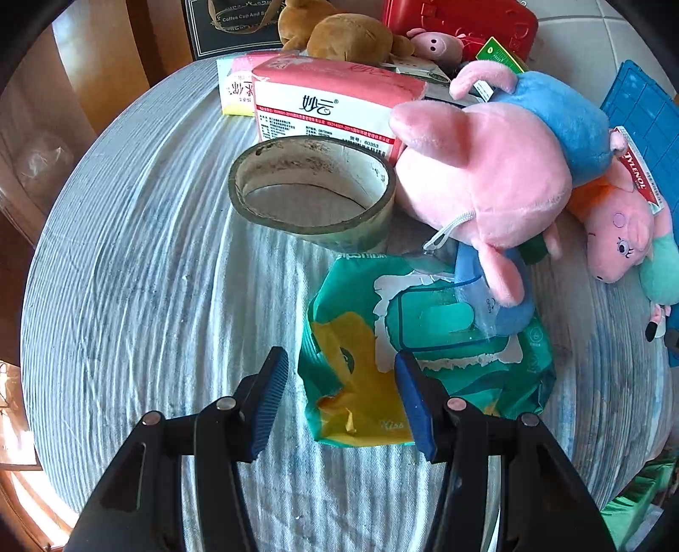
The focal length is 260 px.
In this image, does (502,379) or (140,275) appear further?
(140,275)

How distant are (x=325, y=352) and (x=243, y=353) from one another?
2.09 inches

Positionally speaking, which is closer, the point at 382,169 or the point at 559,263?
the point at 382,169

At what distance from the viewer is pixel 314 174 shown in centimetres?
17.3

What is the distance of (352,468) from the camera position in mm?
115

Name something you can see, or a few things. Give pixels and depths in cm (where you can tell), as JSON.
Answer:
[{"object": "Tylenol box", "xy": [640, 174]}, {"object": "tape roll", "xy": [312, 189], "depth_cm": 18.3}, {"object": "red case", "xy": [462, 18]}, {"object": "pink tissue pack", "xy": [331, 106], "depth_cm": 12.9}, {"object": "blue crate", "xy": [637, 111]}]

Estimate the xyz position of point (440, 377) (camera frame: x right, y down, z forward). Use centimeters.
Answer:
(4.9, 4.4, 11.5)

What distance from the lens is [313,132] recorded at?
15.1 cm

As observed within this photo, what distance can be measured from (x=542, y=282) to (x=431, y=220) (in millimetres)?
130

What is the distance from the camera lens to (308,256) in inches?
6.37

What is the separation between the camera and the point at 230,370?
132mm

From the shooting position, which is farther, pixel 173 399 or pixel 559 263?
pixel 559 263

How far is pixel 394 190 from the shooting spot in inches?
5.22

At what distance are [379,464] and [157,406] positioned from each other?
0.134 metres

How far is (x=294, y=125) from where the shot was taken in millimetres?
151

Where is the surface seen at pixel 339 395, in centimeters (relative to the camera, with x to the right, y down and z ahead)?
(0.0, 4.7, 10.7)

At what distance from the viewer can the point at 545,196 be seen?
0.266ft

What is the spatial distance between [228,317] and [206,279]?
0.032 meters
